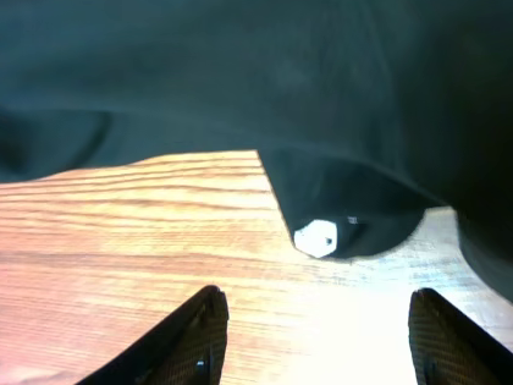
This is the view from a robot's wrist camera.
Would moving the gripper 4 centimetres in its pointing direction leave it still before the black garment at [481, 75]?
yes

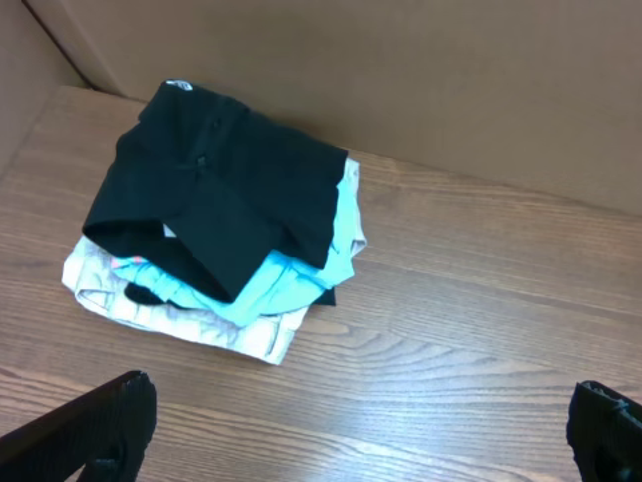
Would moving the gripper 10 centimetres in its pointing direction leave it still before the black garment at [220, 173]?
yes

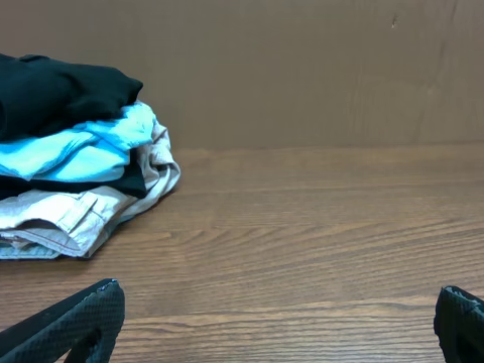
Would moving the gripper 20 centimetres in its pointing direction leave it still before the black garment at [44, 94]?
yes

